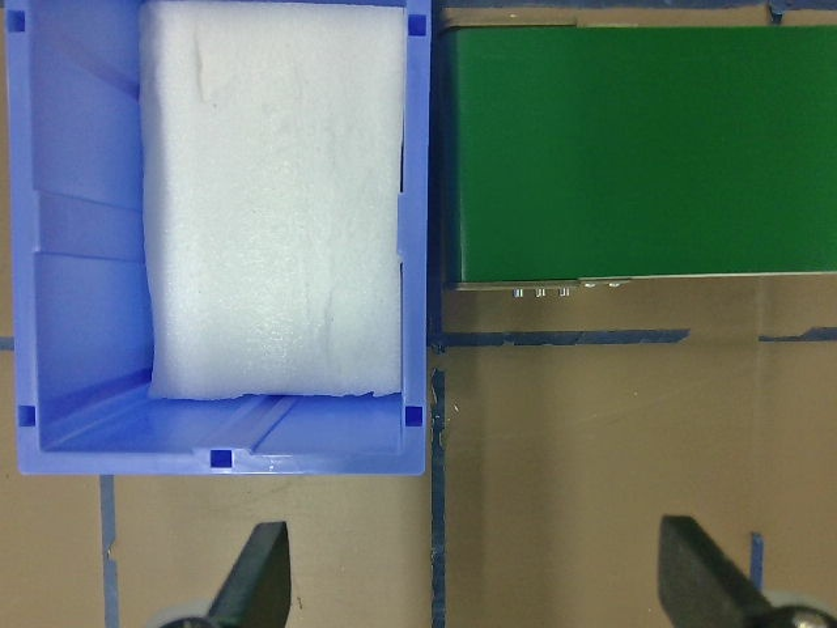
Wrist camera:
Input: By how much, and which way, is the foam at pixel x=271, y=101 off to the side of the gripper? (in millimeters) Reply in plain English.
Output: Taken left-right from the claw, the foam at pixel x=271, y=101 is located 113 mm left.
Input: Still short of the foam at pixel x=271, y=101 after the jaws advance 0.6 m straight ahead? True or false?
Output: False.
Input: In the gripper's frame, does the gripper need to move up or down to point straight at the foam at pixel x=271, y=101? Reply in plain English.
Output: In gripper coordinates, pointing straight at the foam at pixel x=271, y=101 requires the gripper to move up.
